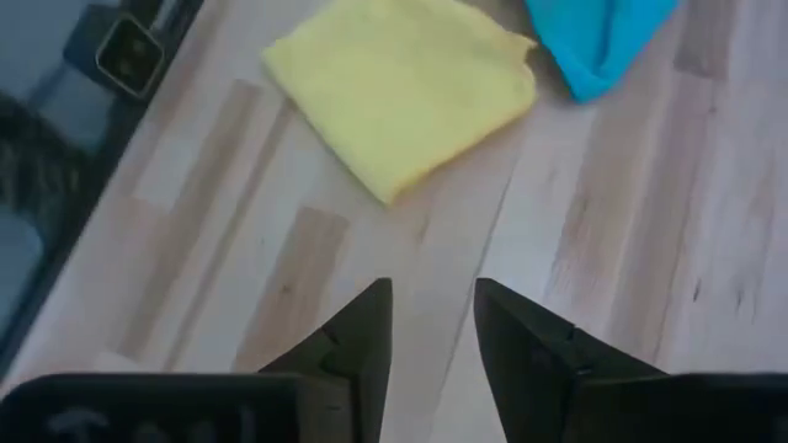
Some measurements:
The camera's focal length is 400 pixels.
**Question:** If this photo were placed immediately to the left of another photo, would the blue towel near (595, 32) be closer to the join than to this photo's outer edge?
**Answer:** yes

**Question:** Dragging the blue towel near (595, 32) to the left in the image: away from the centre or toward the centre?
**Answer:** toward the centre

